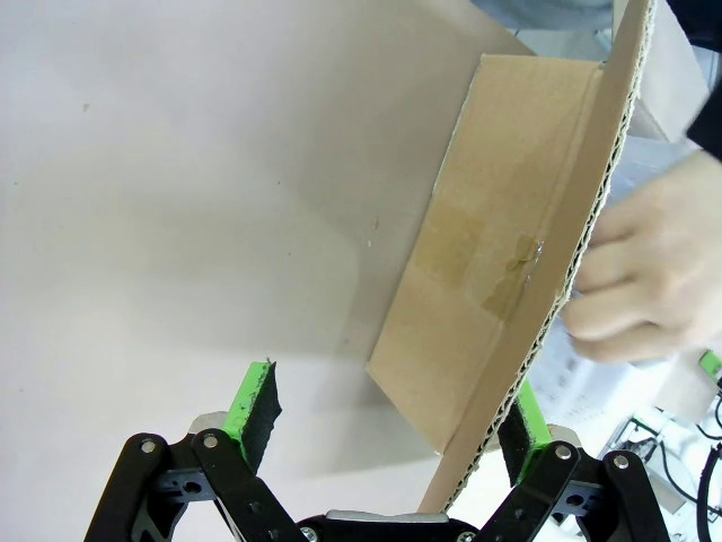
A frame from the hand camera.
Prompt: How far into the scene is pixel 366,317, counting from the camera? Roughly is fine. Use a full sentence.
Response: The range from the camera to pixel 366,317 is 304 mm.

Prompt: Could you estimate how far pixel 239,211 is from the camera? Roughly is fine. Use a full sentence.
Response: The camera's distance to pixel 239,211 comes out to 228 mm.

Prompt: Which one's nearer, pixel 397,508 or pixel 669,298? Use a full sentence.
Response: Looking at pixel 397,508 and pixel 669,298, what sits nearer the lens is pixel 669,298.

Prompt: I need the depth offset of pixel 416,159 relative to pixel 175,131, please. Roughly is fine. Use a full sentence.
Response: The extra depth of pixel 416,159 over pixel 175,131 is 77 mm.

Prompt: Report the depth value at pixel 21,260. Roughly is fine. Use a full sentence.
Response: Relative to the camera, pixel 21,260 sits at a depth of 173 mm.

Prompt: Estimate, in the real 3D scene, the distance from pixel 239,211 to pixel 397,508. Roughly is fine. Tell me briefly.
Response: Straight-line distance, pixel 239,211 to pixel 397,508: 410 mm.

